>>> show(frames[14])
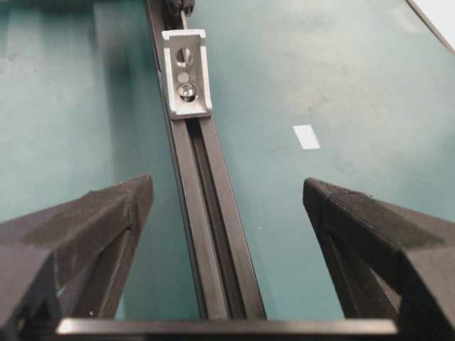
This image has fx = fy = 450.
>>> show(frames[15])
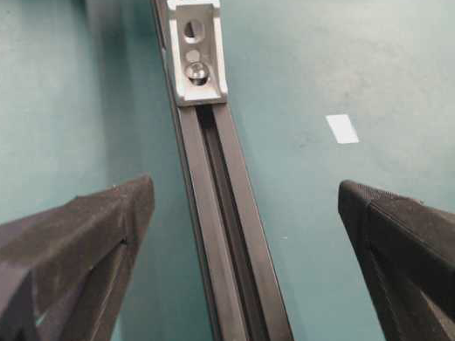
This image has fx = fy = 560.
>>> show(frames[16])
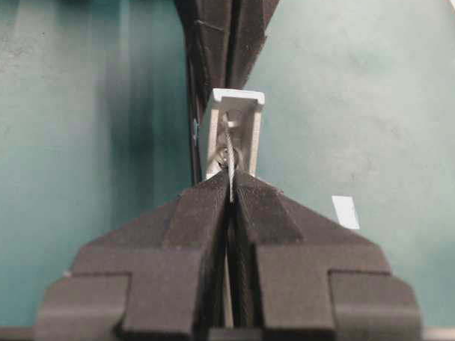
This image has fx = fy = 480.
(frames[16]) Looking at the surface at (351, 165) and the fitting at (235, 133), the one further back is the surface at (351, 165).
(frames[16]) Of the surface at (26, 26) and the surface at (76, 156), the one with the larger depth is the surface at (26, 26).
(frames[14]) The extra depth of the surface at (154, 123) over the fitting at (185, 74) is 3.6 cm.
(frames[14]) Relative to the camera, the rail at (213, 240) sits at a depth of 16.6 cm.
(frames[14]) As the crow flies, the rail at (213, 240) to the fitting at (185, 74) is 8.3 cm.
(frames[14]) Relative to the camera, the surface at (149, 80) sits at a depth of 26.6 cm.
